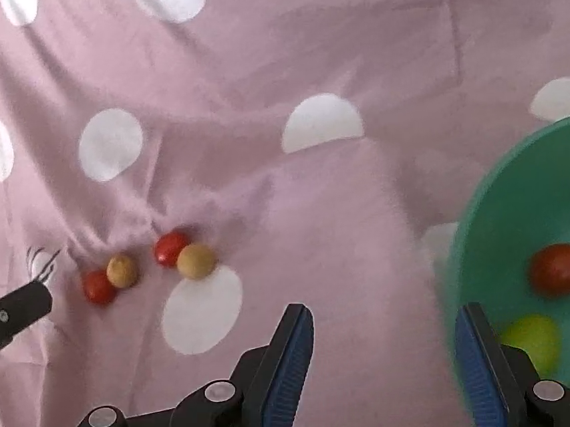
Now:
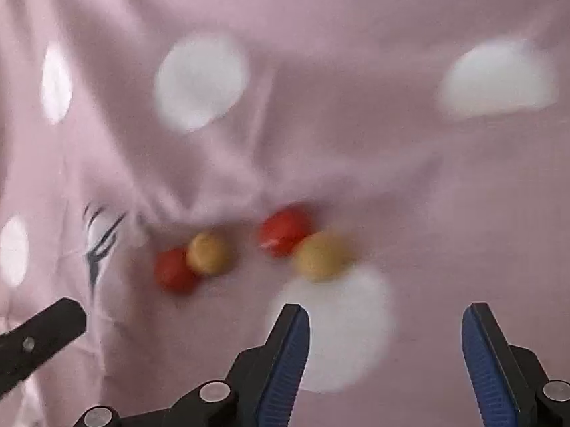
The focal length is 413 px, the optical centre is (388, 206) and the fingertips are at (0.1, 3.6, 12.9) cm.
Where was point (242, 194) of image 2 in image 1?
[141, 225]
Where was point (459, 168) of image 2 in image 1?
[284, 187]
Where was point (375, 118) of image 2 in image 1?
[230, 161]
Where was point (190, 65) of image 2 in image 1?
[103, 132]
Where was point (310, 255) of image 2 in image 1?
[186, 259]
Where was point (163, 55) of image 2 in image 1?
[83, 126]
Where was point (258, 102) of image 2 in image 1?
[151, 157]
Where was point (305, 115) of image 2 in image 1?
[185, 164]
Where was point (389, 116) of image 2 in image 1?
[241, 158]
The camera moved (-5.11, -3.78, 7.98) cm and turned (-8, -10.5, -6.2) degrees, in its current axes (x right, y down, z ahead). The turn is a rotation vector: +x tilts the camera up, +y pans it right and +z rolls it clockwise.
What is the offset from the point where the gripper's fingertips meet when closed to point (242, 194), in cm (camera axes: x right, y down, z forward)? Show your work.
Match in image 1: (141, 225)
Lens distortion: noticeable, but triangulation still works here
Without the rotation = (141, 225) rotated by (8, 10.5, 6.2) degrees = (236, 147)
Parallax in y = 147 - 194 = -47 px
Pixels from centre = 147 - 206 = -59 px
Depth = (focal length * move down - pixels from centre * move ahead) / parallax = (413 * (-3.78) - (-59) * 7.98) / (-47) = (-1561.14 - (-470.82)) / (-47) = -1090.32 / (-47) = 23.2 cm
Right of the camera ~ -8.6 cm
Down from the camera ~ -0.7 cm
From the fingertips = (right, down, depth) - fingertips = (-8.6, -0.7, 23.2) - (0.1, 3.6, 12.9) = (-8.7, -4.3, 10.3) cm
Would closing now pinch that exact spot? no
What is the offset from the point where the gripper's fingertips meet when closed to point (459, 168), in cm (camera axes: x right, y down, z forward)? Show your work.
Match in image 1: (284, 187)
Lens distortion: small
Without the rotation = (284, 187) rotated by (8, 10.5, 6.2) degrees = (366, 123)
Parallax in x = 366 - 459 = -93 px
Pixels from centre = 366 - 388 = -22 px
Depth = (focal length * move right - pixels from centre * move ahead) / parallax = (413 * (-5.11) - (-22) * 7.98) / (-93) = (-2110.43 - (-175.56)) / (-93) = -1934.87 / (-93) = 20.8 cm
Right of the camera = (x - centre x) * depth / focal length = (459 - 388) * 20.8 / 413 = 3.6 cm
Down from the camera = (y - centre y) * depth / focal length = (168 - 206) * 20.8 / 413 = -1.9 cm
From the fingertips = (right, down, depth) - fingertips = (3.6, -1.9, 20.8) - (0.1, 3.6, 12.9) = (3.5, -5.5, 7.9) cm
Would closing now pinch that exact spot? no
